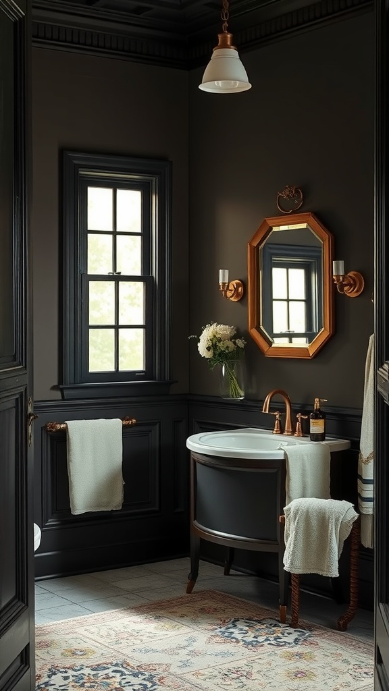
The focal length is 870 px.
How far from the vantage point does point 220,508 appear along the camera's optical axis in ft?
14.1

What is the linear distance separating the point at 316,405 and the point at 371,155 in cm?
124

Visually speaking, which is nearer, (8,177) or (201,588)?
(8,177)

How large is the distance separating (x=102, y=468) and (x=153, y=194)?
1673mm

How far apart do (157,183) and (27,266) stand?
2.62 meters

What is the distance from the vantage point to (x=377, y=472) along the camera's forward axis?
91.3 inches

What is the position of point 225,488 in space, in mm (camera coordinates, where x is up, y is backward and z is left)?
(-702, -4266, -154)

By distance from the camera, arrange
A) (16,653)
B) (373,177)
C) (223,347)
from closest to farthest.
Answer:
(16,653), (373,177), (223,347)

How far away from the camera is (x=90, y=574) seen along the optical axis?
4.98 metres

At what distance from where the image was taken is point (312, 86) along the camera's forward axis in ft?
14.7

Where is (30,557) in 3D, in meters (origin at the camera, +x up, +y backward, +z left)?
(-0.67, -2.78, 0.52)

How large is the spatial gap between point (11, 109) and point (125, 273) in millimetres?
2571

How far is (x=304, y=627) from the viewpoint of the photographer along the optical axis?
398cm

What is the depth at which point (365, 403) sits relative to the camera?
13.1 ft

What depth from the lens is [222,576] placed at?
488 centimetres

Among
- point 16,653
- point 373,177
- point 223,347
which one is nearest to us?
point 16,653

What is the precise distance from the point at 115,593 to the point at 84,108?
8.84 feet

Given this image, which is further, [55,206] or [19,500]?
[55,206]

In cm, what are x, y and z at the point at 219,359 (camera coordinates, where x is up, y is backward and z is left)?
(-8, -489, -14)

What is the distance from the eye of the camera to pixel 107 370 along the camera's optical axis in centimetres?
515

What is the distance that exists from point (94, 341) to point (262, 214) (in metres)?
1.22

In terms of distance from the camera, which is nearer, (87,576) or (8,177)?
(8,177)

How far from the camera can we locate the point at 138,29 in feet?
16.6
